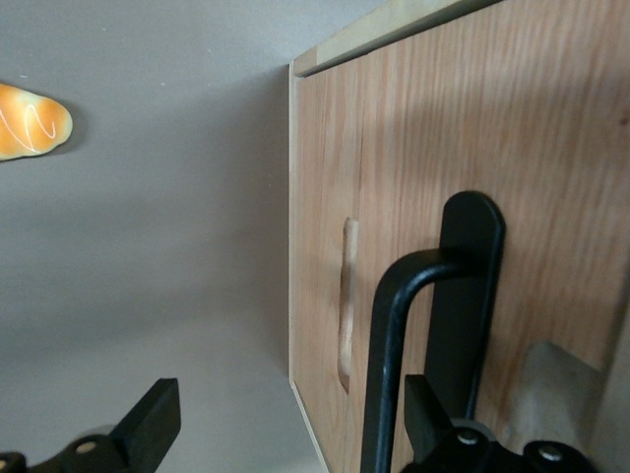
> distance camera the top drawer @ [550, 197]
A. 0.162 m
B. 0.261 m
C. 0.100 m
C
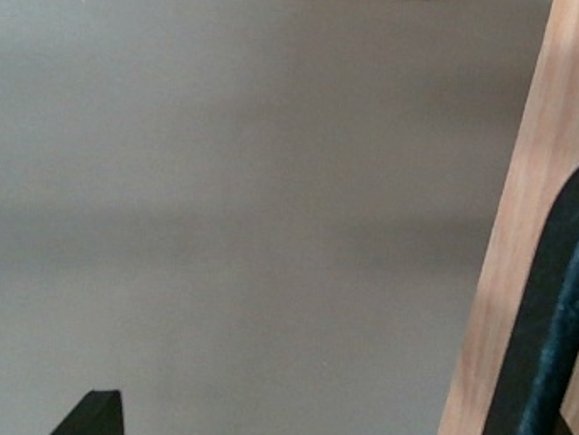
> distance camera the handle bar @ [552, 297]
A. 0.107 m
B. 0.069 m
A
